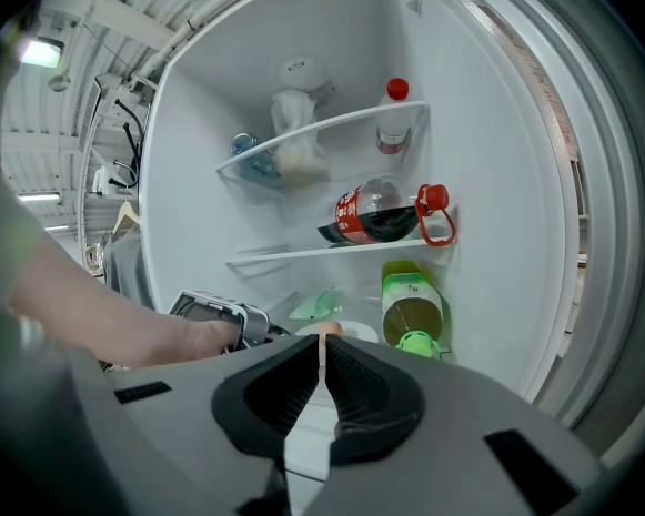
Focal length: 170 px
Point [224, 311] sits 16cm from the camera.
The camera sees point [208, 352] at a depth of 11cm.
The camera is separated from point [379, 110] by 19cm.
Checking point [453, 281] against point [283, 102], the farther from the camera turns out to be point [283, 102].
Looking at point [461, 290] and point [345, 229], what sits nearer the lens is point [461, 290].
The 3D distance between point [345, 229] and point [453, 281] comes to 19cm.
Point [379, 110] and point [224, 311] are 33cm apart.
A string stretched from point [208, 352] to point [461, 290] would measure 29cm.
